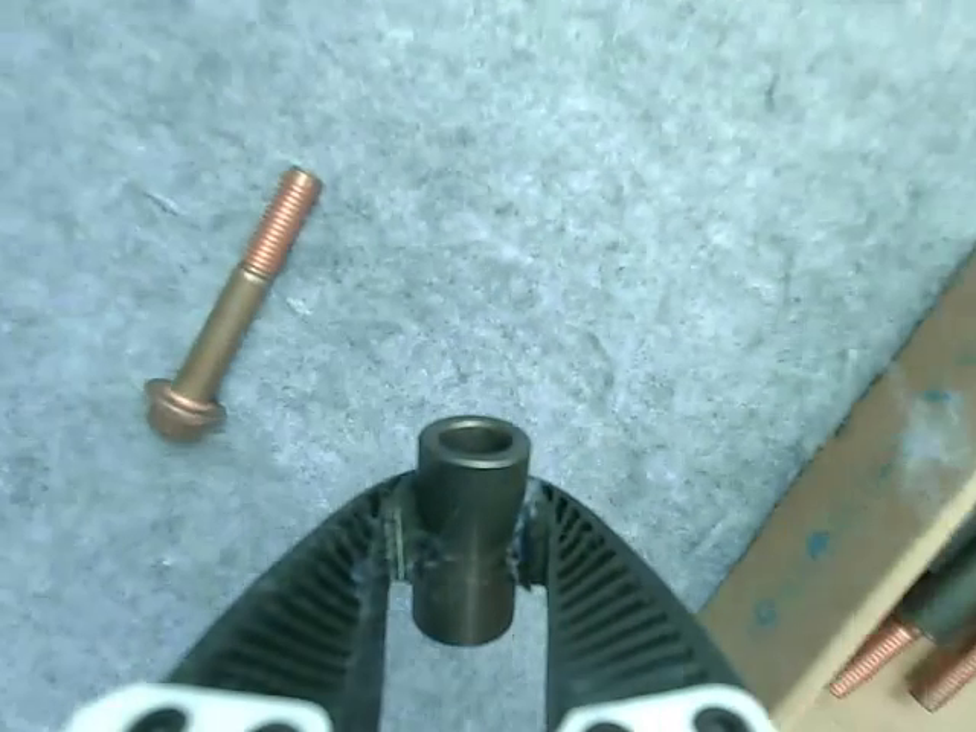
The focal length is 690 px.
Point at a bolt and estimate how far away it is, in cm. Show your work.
Pixel: (234, 305)
Edge pixels: (162, 436), (319, 194)
Size in pixels = √((319 − 162)² + (436 − 194)²) = 288 px
Physical size ≈ 7.2 cm
Distance from the camera = focal length × physical size / size in pixels = 690 × 7.2 / 288 = 17.2 cm
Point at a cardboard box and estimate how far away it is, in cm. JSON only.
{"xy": [870, 566], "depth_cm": 15.1}
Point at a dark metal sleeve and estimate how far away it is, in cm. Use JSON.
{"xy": [470, 534], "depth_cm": 11.3}
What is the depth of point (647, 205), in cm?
17.7
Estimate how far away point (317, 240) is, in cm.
17.7
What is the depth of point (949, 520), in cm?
14.2
